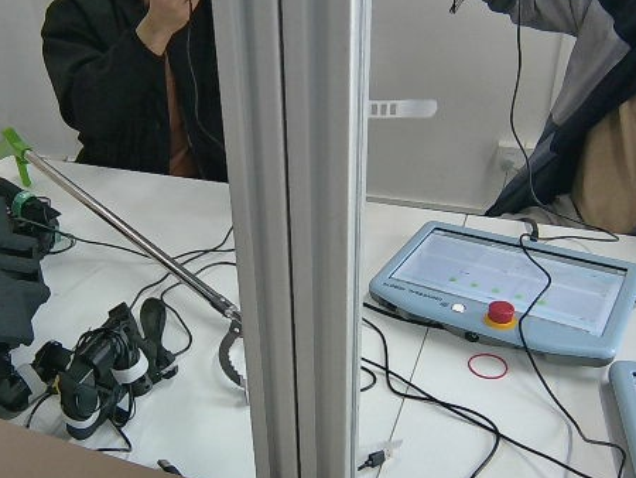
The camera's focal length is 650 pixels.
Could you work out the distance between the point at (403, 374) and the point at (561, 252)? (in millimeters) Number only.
307
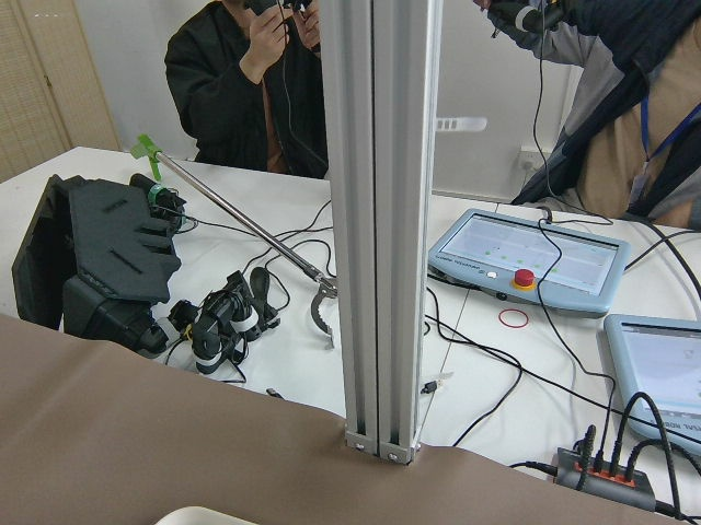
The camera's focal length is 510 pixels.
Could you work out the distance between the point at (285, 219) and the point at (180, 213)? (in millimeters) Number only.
210
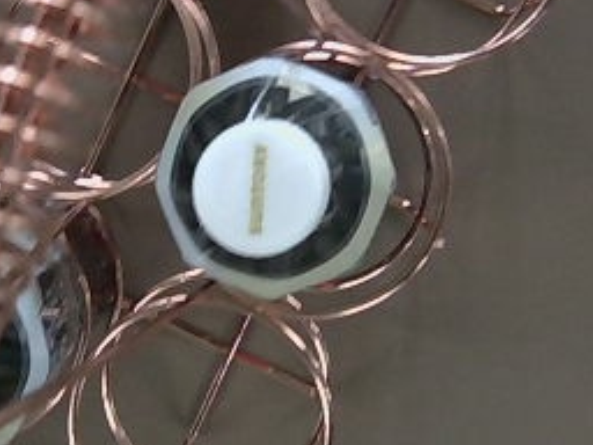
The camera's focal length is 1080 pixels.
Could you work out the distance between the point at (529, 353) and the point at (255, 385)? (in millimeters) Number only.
121
